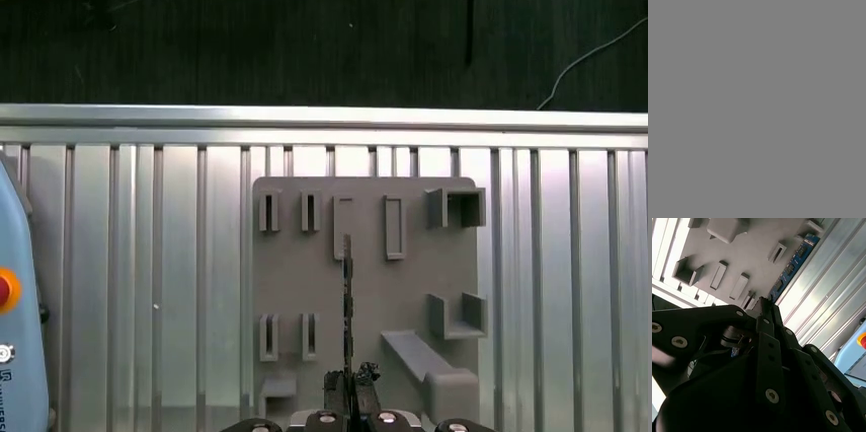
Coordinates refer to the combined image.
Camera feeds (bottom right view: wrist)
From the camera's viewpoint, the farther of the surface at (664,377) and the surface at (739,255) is the surface at (739,255).
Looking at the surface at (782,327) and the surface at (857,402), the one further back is the surface at (782,327).
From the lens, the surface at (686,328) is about 8 centimetres away.
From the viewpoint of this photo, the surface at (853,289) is 36 centimetres away.
